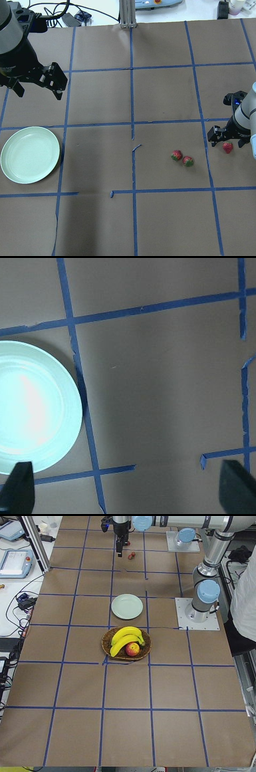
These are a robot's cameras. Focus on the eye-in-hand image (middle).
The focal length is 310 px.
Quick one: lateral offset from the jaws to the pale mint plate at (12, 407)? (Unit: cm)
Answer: 15.1 left
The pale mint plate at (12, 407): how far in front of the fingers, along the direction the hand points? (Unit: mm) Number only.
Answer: 291
